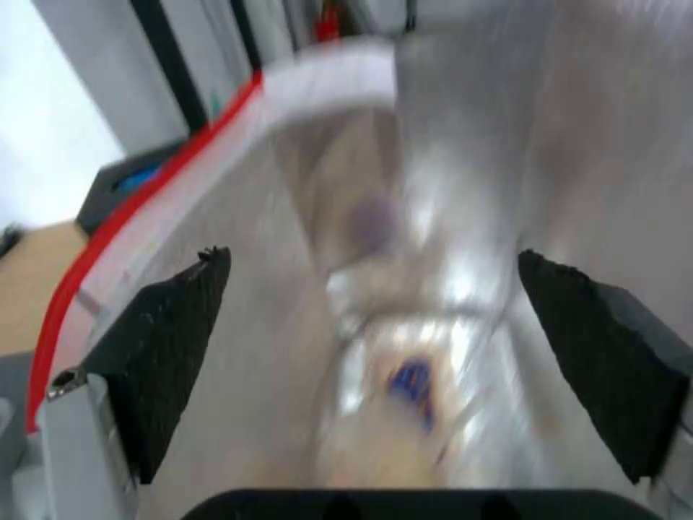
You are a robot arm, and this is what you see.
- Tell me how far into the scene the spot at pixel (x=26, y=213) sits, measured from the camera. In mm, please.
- 767 millimetres.
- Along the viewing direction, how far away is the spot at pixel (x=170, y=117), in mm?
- 876 millimetres.
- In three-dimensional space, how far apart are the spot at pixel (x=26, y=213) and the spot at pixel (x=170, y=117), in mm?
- 342 millimetres.
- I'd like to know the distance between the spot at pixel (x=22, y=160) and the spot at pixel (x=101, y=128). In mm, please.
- 182 millimetres.
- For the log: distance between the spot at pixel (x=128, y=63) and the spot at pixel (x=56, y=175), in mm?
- 229 millimetres.
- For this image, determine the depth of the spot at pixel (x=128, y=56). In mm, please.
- 741 millimetres.
